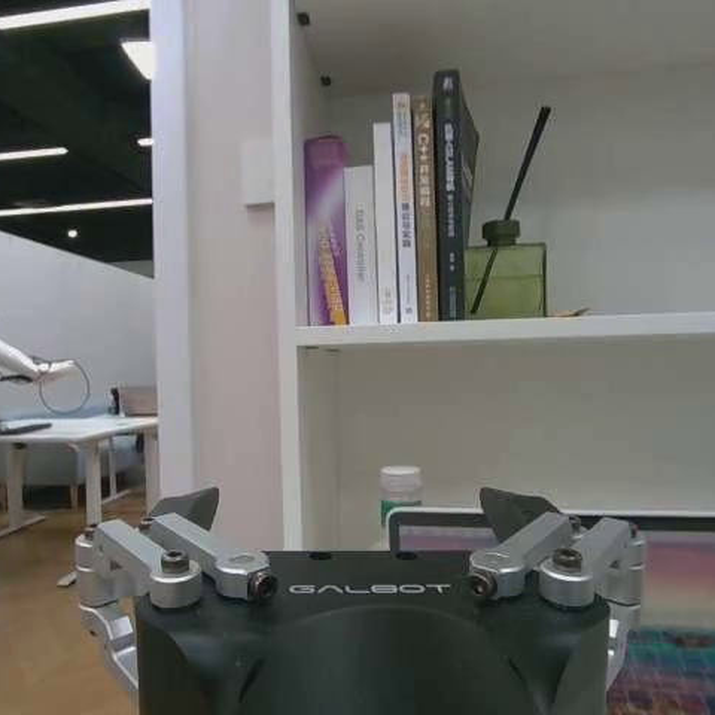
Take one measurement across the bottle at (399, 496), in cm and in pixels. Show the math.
Physical size ≈ 3.8 cm
Edges: (382, 496), (420, 496)
Size in pixels = 420 - 382 = 38 px
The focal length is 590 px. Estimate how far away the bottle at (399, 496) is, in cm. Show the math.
Distance from the camera = focal length · physical size / size in pixels = 590 · 3.8 / 38 = 59.0 cm
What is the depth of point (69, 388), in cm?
435.4
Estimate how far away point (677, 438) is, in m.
0.719
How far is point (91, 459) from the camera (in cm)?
295.1
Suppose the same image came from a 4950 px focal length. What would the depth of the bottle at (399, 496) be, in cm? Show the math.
Distance from the camera = focal length · physical size / size in pixels = 4950 · 3.8 / 38 = 495.0 cm
